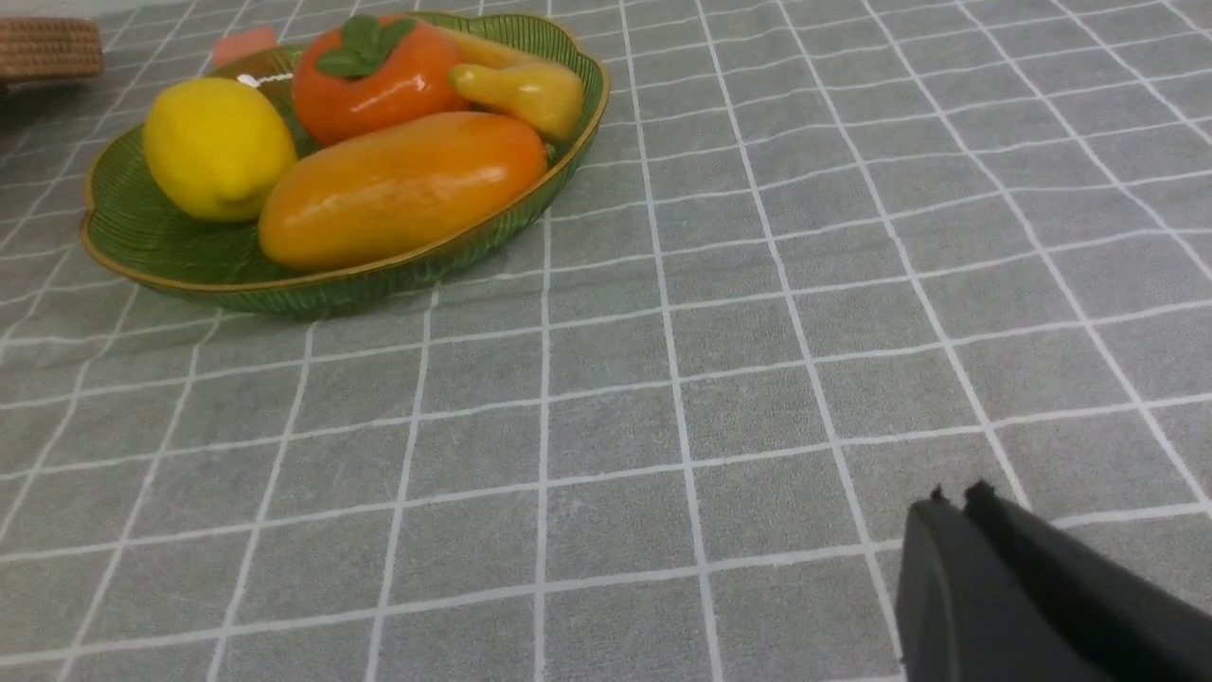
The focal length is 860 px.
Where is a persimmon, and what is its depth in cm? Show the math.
Pixel: (372, 69)
Edge pixels: (292, 94), (456, 49)
Span in the image = √((456 − 292)² + (94 − 49)²) = 170 px
Physical span ≈ 8.0 cm
Depth = focal length × physical span / span in the image = 860 × 8.0 / 170 = 40.5 cm
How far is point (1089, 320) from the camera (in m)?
0.299
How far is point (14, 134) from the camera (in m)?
0.555
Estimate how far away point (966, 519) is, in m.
0.102
